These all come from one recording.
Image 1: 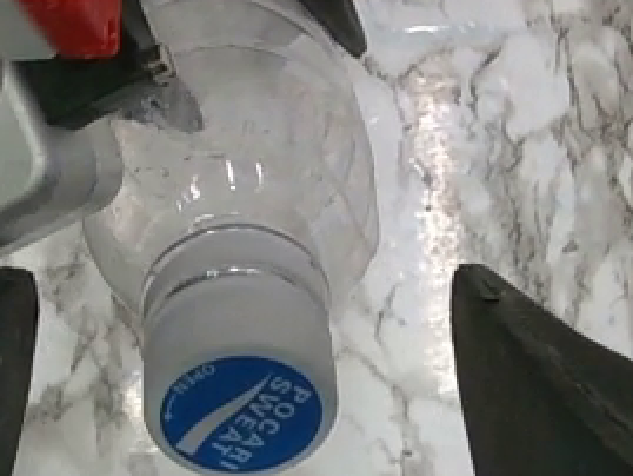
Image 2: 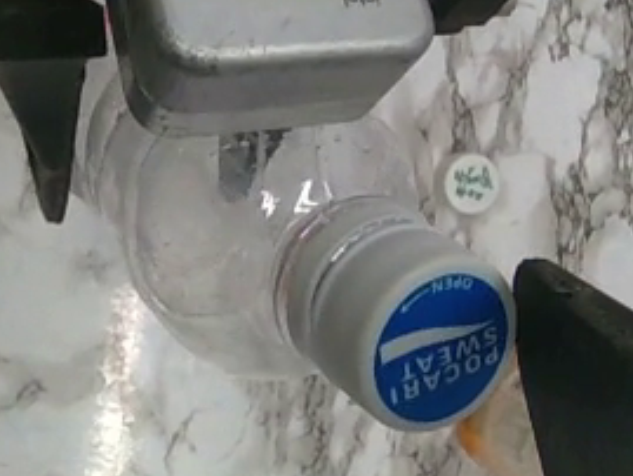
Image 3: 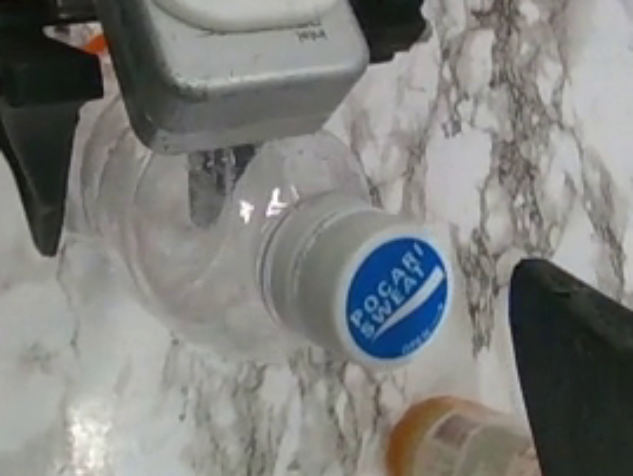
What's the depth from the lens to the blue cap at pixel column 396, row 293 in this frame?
17.9 cm
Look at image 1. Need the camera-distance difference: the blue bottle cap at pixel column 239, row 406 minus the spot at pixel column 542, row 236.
-26.7 cm
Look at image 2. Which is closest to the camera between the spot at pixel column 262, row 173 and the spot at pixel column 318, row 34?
the spot at pixel column 318, row 34
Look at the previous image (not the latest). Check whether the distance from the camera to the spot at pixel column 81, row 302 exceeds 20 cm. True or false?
true
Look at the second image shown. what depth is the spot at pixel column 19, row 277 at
40.0 cm
